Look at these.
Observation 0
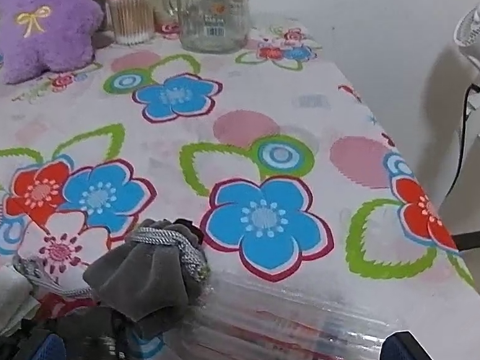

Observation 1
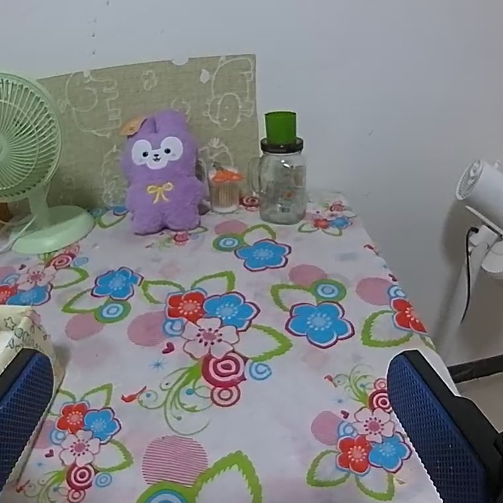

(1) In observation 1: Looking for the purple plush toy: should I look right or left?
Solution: Left.
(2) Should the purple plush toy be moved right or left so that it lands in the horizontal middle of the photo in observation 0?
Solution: Right.
